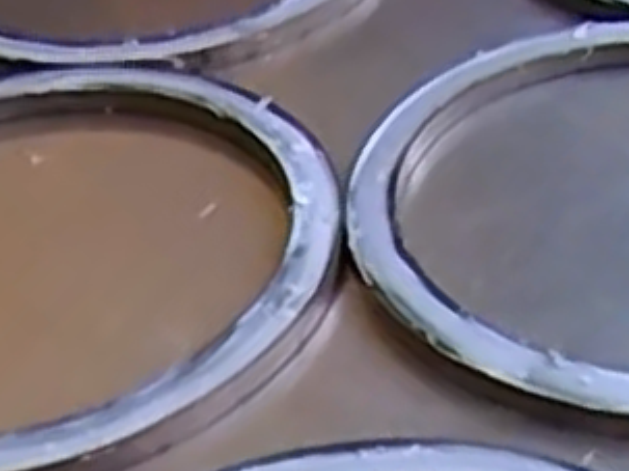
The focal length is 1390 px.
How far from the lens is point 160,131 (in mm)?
823

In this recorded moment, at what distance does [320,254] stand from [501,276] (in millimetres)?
95

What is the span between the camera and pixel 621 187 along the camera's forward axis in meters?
0.750

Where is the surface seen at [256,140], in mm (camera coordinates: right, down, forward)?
(-33, -54, 794)

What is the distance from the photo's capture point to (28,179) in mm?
825

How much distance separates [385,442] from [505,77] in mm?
304

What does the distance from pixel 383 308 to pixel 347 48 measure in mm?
314

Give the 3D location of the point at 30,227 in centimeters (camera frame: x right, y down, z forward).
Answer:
(-16.5, -0.5, 82.3)

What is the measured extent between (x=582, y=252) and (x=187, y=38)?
0.998ft

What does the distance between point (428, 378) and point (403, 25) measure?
0.369m

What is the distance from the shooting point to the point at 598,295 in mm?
681

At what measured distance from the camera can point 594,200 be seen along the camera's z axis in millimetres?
747

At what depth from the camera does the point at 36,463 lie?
0.609 m

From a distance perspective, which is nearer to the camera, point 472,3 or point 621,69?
point 621,69

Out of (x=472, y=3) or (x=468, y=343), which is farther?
(x=472, y=3)

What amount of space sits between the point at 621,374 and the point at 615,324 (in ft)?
0.180

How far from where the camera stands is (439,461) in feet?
1.901

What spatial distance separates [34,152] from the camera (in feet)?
2.713

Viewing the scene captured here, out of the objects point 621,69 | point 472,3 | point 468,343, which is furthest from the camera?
point 472,3

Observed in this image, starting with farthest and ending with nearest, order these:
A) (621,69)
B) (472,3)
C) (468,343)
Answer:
(472,3) > (621,69) > (468,343)

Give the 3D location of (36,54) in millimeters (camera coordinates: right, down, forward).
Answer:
(-174, -114, 890)

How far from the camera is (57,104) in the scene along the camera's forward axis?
0.855 m
